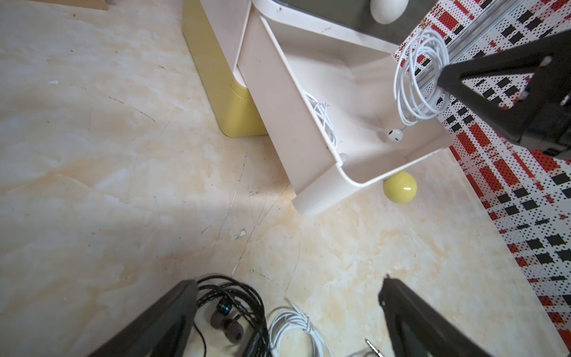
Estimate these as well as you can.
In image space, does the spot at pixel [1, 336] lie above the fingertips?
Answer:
Nope.
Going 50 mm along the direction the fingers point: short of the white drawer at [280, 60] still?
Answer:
Yep.
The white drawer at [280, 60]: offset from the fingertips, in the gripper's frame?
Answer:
6 mm left, 93 mm up and 98 mm forward.
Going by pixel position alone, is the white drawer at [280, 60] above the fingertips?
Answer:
Yep.
